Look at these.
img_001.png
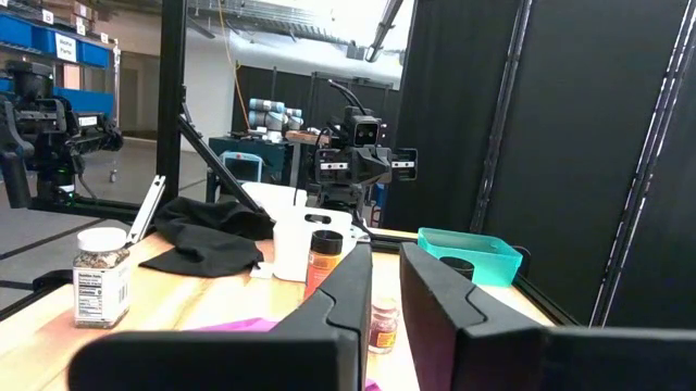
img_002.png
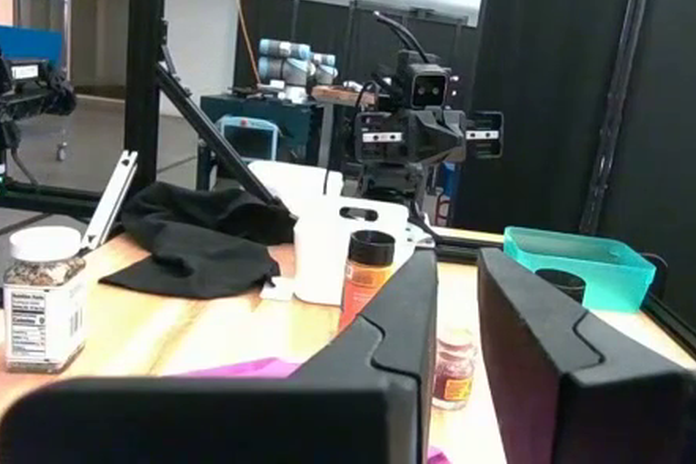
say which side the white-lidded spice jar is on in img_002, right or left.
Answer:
left
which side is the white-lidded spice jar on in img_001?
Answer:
left
